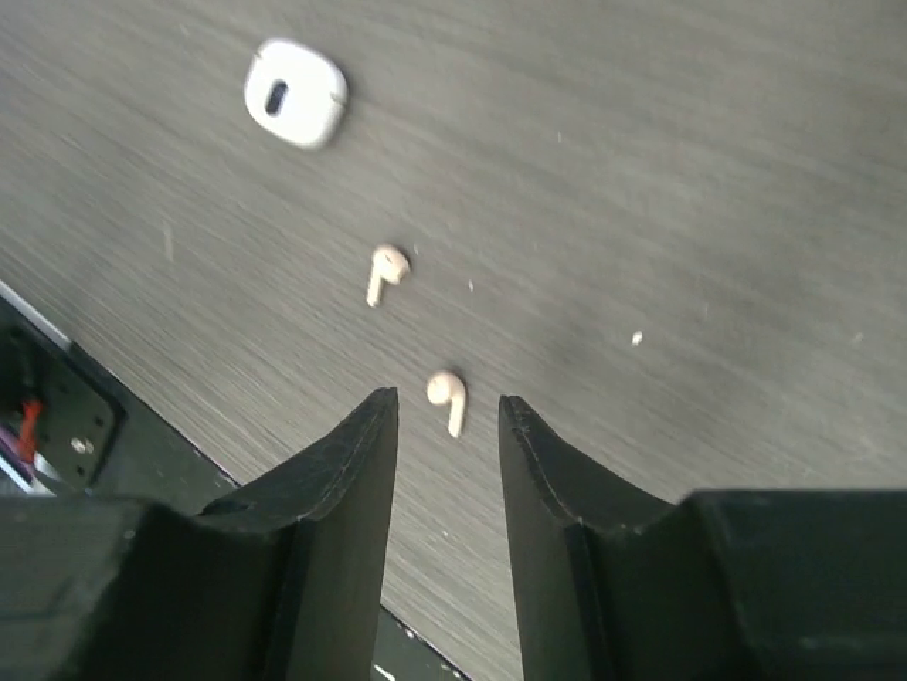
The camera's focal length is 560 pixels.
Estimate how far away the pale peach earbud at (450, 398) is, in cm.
28.0
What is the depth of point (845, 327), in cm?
21.2
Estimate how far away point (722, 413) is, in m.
0.23
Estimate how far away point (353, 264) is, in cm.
29.0
